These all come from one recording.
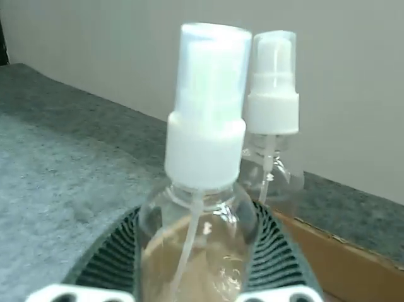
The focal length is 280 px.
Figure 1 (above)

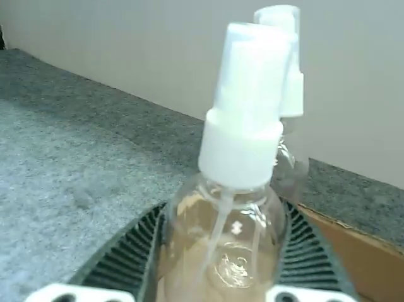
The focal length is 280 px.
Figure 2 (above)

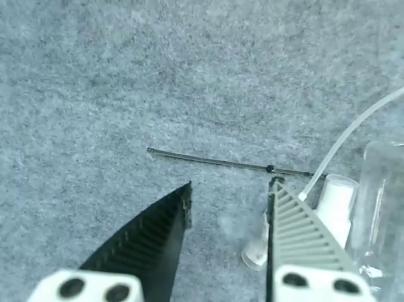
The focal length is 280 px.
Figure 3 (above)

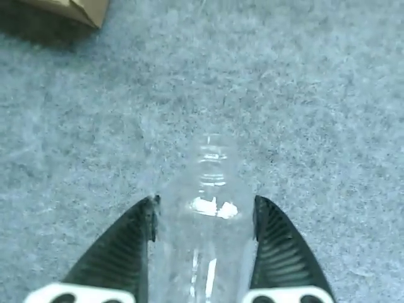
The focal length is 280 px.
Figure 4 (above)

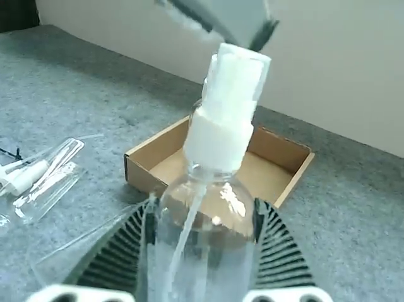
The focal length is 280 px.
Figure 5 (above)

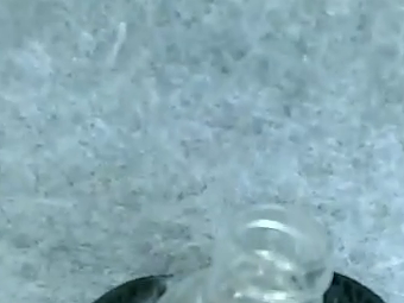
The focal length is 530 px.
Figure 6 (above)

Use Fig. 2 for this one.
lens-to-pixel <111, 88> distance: 404 millimetres.
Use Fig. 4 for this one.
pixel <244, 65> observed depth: 189 millimetres.
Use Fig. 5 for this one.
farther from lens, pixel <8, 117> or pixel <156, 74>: Pixel <156, 74>.
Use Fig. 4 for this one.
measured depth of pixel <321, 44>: 190 millimetres.
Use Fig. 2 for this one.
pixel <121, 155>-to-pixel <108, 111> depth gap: 73 millimetres.
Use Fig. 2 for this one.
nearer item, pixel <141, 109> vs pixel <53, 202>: Pixel <53, 202>.
